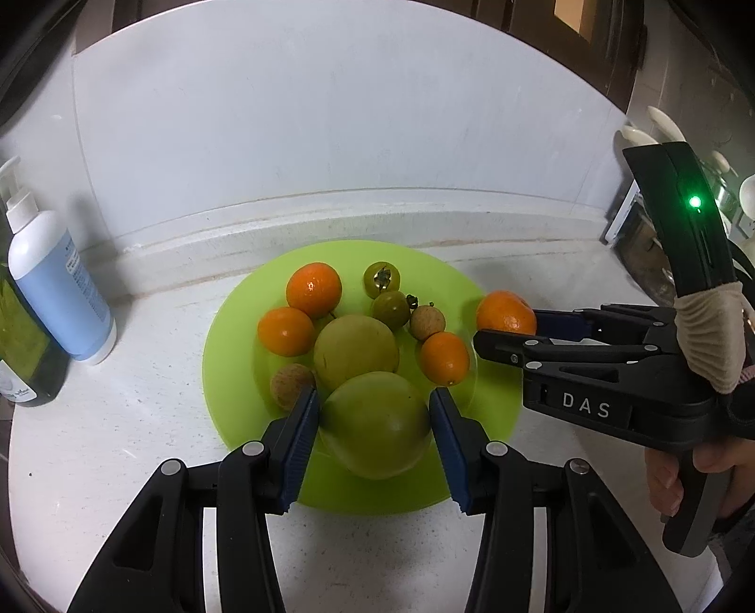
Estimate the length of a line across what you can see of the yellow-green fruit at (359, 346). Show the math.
True size: about 4.7 cm
Edge pixels: (313, 361), (394, 335)
Size in the image = sqrt((394 - 313)^2 + (361 - 335)^2) = 85 px
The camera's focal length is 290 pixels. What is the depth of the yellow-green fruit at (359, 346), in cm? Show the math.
Depth = focal length * true size / size in the image = 290 * 4.7 / 85 = 16.0 cm
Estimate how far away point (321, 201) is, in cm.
24.2
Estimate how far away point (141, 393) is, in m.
0.159
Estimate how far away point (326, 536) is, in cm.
12.4
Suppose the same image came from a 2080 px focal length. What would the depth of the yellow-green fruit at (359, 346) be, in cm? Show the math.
Depth = focal length * true size / size in the image = 2080 * 4.7 / 85 = 115.0 cm
